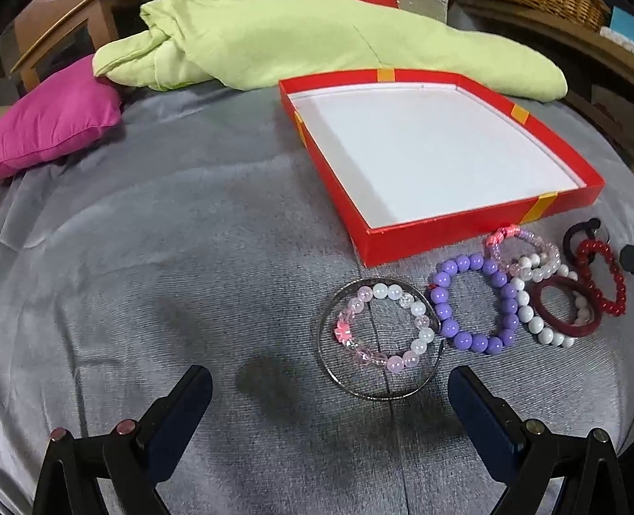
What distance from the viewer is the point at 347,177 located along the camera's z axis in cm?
19.7

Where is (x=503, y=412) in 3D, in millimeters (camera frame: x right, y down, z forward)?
(58, 46, 61)

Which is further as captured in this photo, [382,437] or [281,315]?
[281,315]

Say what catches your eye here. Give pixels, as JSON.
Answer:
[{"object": "pink pillow", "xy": [48, 118]}, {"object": "green quilt", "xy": [328, 37]}, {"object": "pink-white bead bracelet", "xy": [419, 313]}, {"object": "metal bangle", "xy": [328, 362]}, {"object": "red box", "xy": [555, 132]}, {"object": "dark red ring", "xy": [550, 317]}]

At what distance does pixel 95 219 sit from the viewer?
221 mm

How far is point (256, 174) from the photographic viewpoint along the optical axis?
0.224 m

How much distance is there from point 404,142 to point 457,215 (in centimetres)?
11.9

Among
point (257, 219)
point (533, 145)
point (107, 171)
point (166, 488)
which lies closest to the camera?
point (166, 488)

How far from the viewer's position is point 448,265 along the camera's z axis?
0.464 ft

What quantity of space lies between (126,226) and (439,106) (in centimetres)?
35.6

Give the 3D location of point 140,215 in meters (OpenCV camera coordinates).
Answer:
(-0.157, -0.041, 0.210)

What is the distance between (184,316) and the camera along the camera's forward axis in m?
0.144

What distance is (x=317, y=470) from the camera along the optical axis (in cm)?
9.6

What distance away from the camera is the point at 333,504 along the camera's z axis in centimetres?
8.5

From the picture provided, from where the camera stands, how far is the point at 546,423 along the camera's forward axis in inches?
3.49

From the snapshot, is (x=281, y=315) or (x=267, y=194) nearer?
(x=281, y=315)

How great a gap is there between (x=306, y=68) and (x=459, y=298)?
0.386m

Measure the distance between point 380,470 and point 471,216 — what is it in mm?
139
